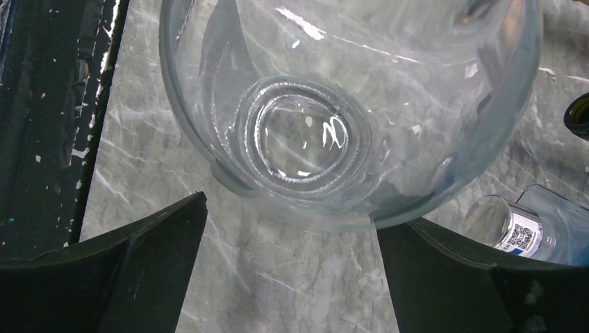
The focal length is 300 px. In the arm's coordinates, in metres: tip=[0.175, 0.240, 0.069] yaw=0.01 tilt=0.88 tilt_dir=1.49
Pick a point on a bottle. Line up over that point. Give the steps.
Bottle: at (536, 228)
Spot straight below the gripper: (282, 192)
Offset right in the image ≈ 0.131 m
Offset up in the image ≈ -0.015 m
Image right, in the arm's axes = (cos(yaw), sin(yaw)) = (cos(0.01), sin(0.01)) = (1.000, 0.010)
Image up, in the arm's axes = (-sin(yaw), cos(yaw)) = (-0.010, 1.000)
Move = offset right × image right + offset up × image up = 0.131 × (1.000, 0.010) + (-0.015) × (-0.010, 1.000) = (0.131, -0.014) m
Target = tip + move = (0.175, 0.240) + (0.131, -0.014) = (0.306, 0.226) m
Distance to move = √(0.131² + (-0.014)²) = 0.132 m
Already lined up (within 0.02 m)? 0.132 ≥ 0.02, so no
